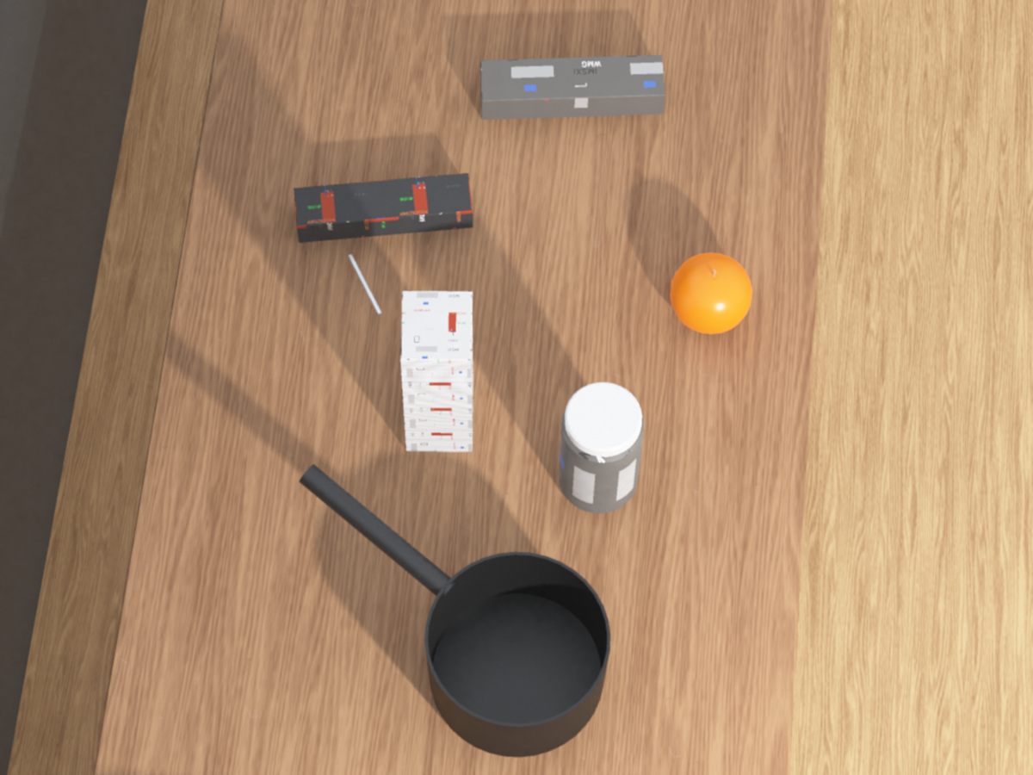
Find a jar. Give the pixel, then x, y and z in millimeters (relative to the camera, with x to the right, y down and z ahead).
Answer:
(600, 448), at (77, 56, 2618)

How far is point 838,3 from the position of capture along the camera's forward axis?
3.820m

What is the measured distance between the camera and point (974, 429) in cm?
354.8

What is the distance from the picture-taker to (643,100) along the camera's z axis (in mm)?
2916

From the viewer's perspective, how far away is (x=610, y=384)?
2.647m

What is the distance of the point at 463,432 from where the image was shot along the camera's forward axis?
2735 millimetres

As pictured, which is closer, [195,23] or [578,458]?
[578,458]

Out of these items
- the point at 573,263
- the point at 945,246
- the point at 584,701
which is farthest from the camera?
the point at 945,246

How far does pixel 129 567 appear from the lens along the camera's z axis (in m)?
2.720

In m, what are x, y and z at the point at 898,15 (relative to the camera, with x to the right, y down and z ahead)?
(0.512, -0.500, 3.813)

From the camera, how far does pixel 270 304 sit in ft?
9.329

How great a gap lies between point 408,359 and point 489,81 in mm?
438

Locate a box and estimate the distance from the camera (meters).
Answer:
(572, 87), 2.912 meters

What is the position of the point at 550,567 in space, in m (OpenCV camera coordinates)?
(0.032, 0.167, 2.636)

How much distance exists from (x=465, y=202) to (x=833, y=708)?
88.9 centimetres

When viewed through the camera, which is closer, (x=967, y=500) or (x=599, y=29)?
(x=599, y=29)

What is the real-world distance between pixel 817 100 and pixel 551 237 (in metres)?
0.322

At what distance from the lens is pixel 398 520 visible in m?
2.743

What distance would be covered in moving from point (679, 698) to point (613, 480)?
0.703 feet
